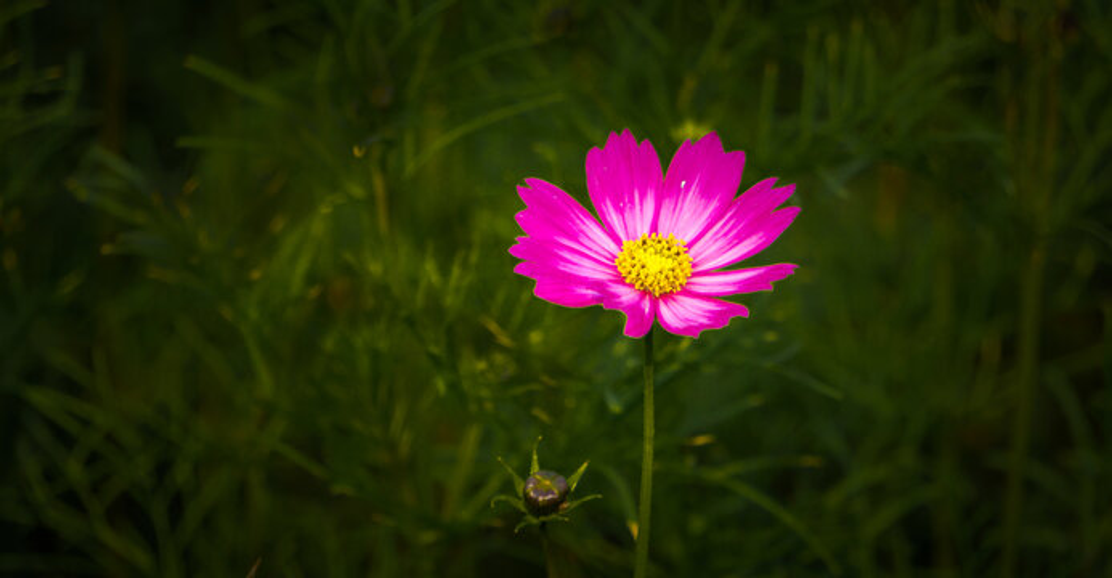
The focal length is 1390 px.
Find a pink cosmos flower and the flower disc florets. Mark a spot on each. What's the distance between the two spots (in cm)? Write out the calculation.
Pink cosmos flower: at (655, 236), depth ≈ 34.0 cm
Flower disc florets: at (655, 264), depth ≈ 32.5 cm
Offset across the image ≈ 0.7 cm
Depth offset = 34.0 - 32.5 = 1.5 cm
Total distance = sqrt(offset across the image^2 + depth offset^2) = sqrt(0.7^2 + 1.5^2) = 1.7 cm
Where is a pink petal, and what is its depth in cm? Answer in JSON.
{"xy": [624, 185], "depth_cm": 32.5}
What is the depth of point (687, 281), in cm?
33.9
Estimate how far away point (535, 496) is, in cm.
29.2
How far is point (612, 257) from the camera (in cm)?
34.0
